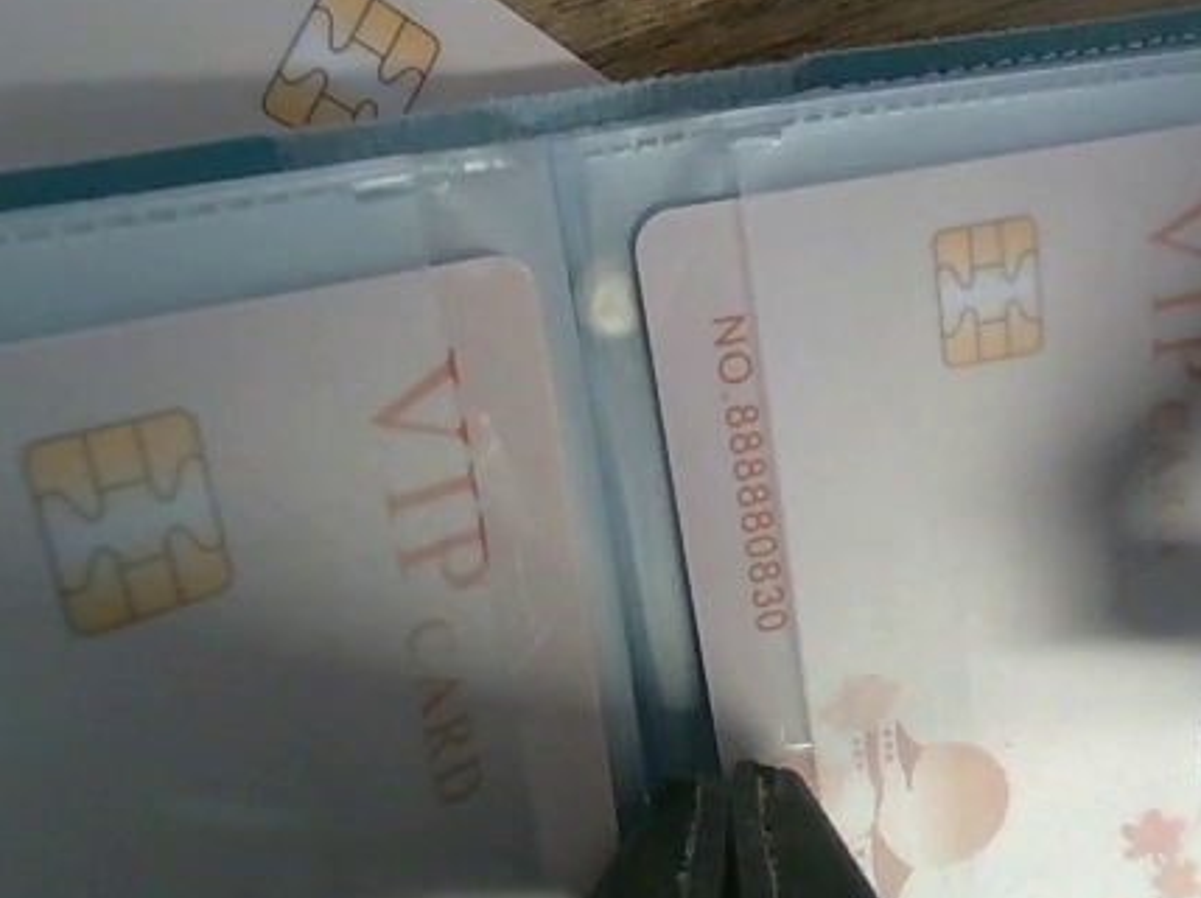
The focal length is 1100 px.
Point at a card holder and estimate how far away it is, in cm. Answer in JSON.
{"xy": [550, 183], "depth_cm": 7.5}
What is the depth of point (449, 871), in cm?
7.6
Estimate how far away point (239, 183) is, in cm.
6.5
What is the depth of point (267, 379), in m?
0.07
